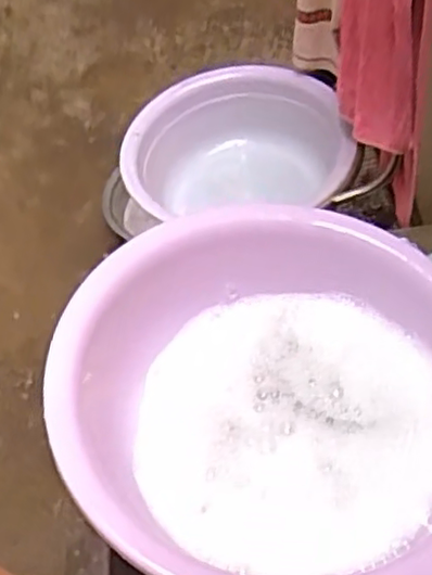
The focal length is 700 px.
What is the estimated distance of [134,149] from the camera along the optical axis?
1150 millimetres

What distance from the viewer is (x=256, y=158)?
127.4cm

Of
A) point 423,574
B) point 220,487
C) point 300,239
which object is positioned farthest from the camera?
point 300,239

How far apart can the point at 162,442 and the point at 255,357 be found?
11.2cm

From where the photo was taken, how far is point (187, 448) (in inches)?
23.06

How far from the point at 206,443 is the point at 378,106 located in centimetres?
50.9

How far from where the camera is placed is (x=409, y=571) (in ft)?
1.413

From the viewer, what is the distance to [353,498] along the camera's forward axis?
1.705 ft

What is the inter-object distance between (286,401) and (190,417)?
8.3cm

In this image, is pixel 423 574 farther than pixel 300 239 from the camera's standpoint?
No

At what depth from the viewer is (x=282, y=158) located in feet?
4.110

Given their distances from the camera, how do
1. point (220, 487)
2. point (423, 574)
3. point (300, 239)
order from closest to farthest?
point (423, 574)
point (220, 487)
point (300, 239)

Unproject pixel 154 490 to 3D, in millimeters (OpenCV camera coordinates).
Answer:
(-50, 168, 566)

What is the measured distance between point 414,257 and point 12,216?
1587 mm

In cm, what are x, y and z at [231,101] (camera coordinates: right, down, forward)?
(3.2, -30.2, 124.5)

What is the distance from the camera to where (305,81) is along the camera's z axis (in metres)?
1.176

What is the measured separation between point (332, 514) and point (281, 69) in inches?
33.37

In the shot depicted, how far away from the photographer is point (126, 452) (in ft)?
1.955

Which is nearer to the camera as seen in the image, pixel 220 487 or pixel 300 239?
pixel 220 487

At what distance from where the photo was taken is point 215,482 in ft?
1.845

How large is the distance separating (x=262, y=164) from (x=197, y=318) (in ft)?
2.174

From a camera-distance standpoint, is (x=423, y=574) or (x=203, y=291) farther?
(x=203, y=291)

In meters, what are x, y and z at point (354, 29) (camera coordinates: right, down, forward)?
(0.175, -0.313, 0.920)
